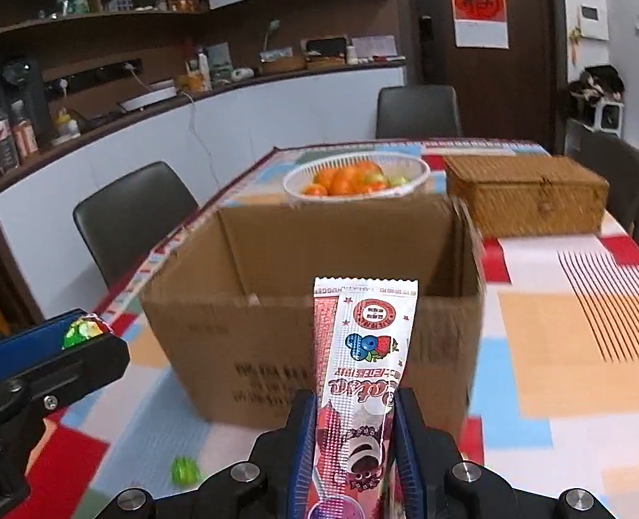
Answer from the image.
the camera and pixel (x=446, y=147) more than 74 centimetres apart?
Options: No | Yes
Yes
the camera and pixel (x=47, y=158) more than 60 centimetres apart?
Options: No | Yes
Yes
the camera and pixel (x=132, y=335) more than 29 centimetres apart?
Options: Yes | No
Yes
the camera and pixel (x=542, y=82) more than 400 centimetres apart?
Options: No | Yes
No
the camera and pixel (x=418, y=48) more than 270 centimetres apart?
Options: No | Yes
No
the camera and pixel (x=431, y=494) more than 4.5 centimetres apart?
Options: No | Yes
Yes
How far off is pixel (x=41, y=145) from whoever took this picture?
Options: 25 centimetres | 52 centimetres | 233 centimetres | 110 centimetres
110 centimetres
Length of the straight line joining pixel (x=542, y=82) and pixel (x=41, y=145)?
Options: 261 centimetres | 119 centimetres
261 centimetres
